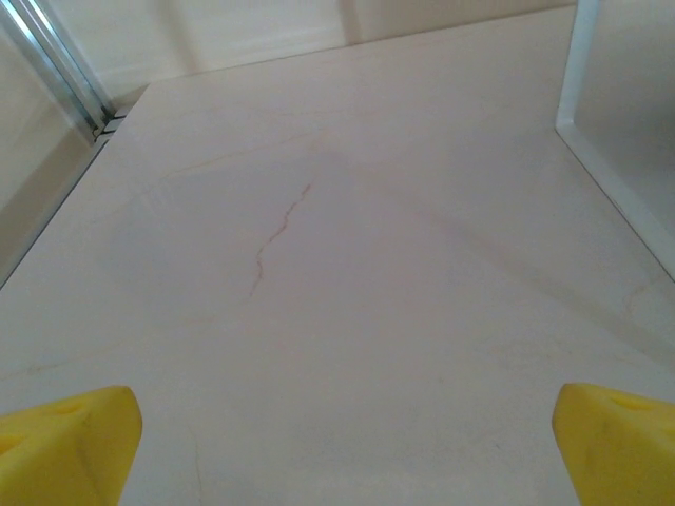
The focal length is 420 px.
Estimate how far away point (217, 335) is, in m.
0.212
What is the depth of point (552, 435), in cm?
15.3
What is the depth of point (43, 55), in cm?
40.7
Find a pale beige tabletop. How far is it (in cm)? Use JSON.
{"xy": [348, 317], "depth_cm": 20.5}
